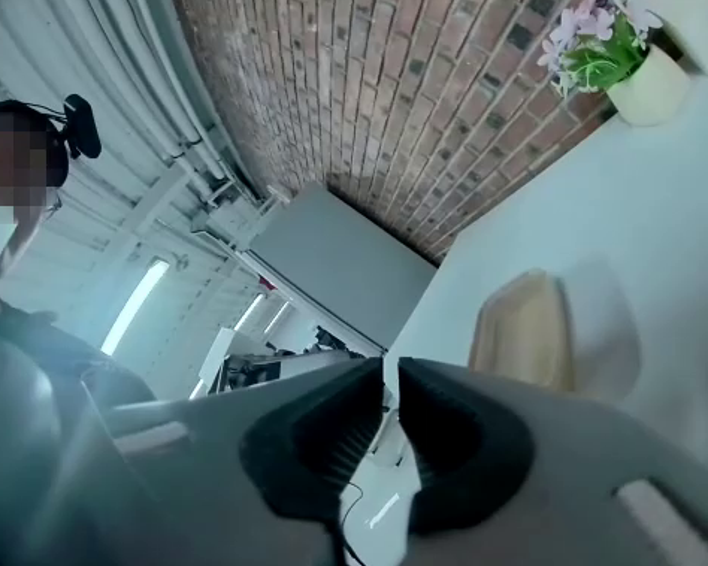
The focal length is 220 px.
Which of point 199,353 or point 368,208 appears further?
point 199,353

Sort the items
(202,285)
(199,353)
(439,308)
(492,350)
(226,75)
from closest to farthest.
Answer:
(492,350) < (439,308) < (226,75) < (202,285) < (199,353)

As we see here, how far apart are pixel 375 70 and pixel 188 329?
4077 mm

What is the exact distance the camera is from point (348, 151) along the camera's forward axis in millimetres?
806

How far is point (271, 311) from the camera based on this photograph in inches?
166.66

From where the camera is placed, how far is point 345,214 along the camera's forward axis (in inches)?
42.24

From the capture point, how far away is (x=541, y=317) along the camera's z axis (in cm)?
21.2

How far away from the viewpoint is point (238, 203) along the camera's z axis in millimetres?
2222

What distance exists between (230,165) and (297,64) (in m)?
1.767

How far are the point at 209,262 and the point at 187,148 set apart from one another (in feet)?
6.453

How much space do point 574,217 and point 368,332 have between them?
2.827 feet

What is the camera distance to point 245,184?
7.231 feet

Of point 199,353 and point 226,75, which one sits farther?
point 199,353

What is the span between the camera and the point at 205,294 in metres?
3.230

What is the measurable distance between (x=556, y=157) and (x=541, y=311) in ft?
1.299

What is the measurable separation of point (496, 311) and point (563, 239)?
157mm

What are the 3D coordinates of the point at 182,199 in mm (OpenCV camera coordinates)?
(-1725, -761, 1905)

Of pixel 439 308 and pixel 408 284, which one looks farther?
pixel 408 284

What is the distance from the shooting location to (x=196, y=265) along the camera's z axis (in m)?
2.750

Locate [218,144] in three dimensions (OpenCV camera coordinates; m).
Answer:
(-1.205, -1.137, 1.598)

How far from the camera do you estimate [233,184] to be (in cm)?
190.0

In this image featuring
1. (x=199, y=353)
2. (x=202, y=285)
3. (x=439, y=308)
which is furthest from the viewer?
(x=199, y=353)

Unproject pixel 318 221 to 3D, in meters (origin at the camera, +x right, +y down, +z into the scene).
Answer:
(-0.173, -0.290, 1.054)
